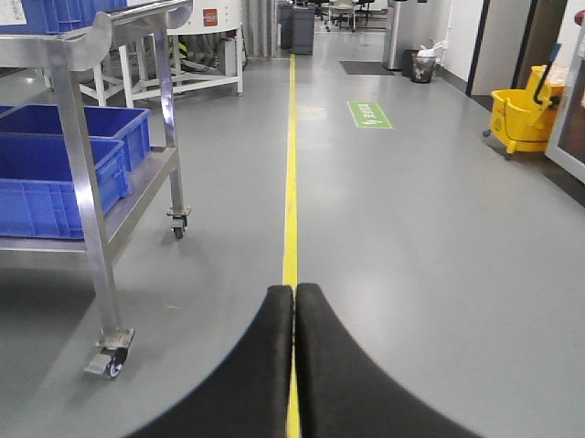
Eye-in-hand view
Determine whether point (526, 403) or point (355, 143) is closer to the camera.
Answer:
point (526, 403)
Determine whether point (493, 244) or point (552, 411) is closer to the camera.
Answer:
point (552, 411)
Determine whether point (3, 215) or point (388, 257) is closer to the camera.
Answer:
point (3, 215)
